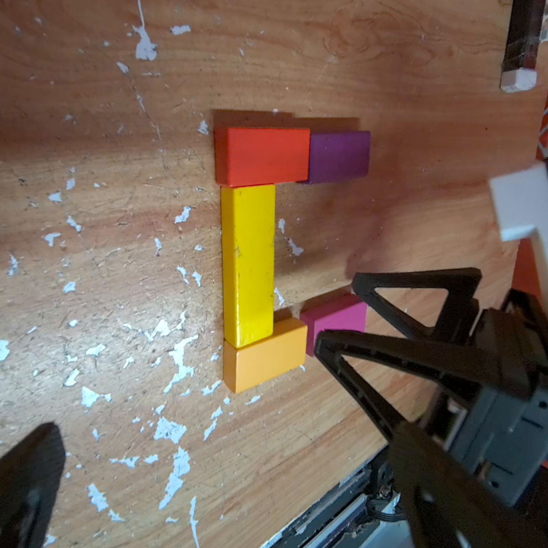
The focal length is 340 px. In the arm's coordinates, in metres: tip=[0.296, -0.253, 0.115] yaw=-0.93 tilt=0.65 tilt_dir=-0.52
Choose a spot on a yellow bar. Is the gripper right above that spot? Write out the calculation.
Yellow bar: at (244, 202)
Spot straight below the gripper: (116, 319)
Offset right in the image ≈ 0.069 m
Offset up in the image ≈ 0.053 m
Image right, in the arm's axes = (cos(yaw), sin(yaw)) = (cos(-0.93), sin(-0.93)) = (0.598, -0.802)
Image up, in the arm's axes = (-sin(yaw), cos(yaw)) = (0.802, 0.598)
Move = offset right × image right + offset up × image up = 0.069 × (0.598, -0.802) + 0.053 × (0.802, 0.598) = (0.084, -0.024) m
Goal = tip + move = (0.296, -0.253) + (0.084, -0.024) = (0.380, -0.277) m
Length of the move = √(0.084² + (-0.024)²) = 0.087 m
Lined up (within 0.02 m)? 0.087 ≥ 0.02, so no
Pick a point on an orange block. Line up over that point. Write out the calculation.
Orange block: at (261, 156)
Spot straight below the gripper: (116, 319)
Offset right in the image ≈ 0.079 m
Offset up in the image ≈ 0.076 m
Image right, in the arm's axes = (cos(yaw), sin(yaw)) = (cos(-0.93), sin(-0.93)) = (0.598, -0.802)
Image up, in the arm's axes = (-sin(yaw), cos(yaw)) = (0.802, 0.598)
Move = offset right × image right + offset up × image up = 0.079 × (0.598, -0.802) + 0.076 × (0.802, 0.598) = (0.108, -0.018) m
Goal = tip + move = (0.296, -0.253) + (0.108, -0.018) = (0.404, -0.271) m
Length of the move = √(0.108² + (-0.018)²) = 0.109 m
Lined up before moving (within 0.02 m)? 0.109 ≥ 0.02, so no
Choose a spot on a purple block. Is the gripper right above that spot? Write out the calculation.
Purple block: at (338, 150)
Spot straight below the gripper: (116, 319)
Offset right in the image ≈ 0.143 m
Offset up in the image ≈ 0.079 m
Image right, in the arm's axes = (cos(yaw), sin(yaw)) = (cos(-0.93), sin(-0.93)) = (0.598, -0.802)
Image up, in the arm's axes = (-sin(yaw), cos(yaw)) = (0.802, 0.598)
Move = offset right × image right + offset up × image up = 0.143 × (0.598, -0.802) + 0.079 × (0.802, 0.598) = (0.149, -0.067) m
Goal = tip + move = (0.296, -0.253) + (0.149, -0.067) = (0.445, -0.320) m
Length of the move = √(0.149² + (-0.067)²) = 0.163 m
Lined up (within 0.02 m)? 0.163 ≥ 0.02, so no
